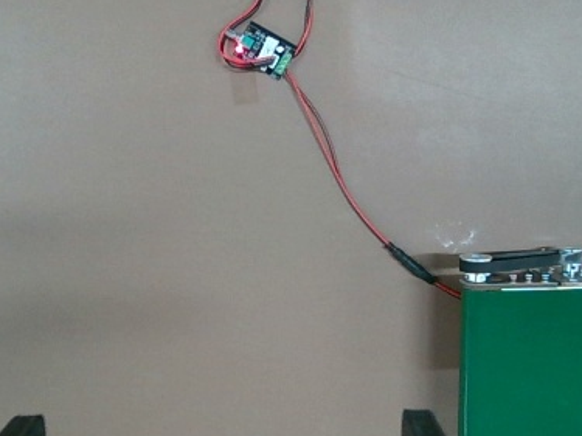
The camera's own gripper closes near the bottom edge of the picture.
Is the fingertip distance to the small circuit board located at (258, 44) shorter than 7.9 inches? Reply YES or NO.
NO
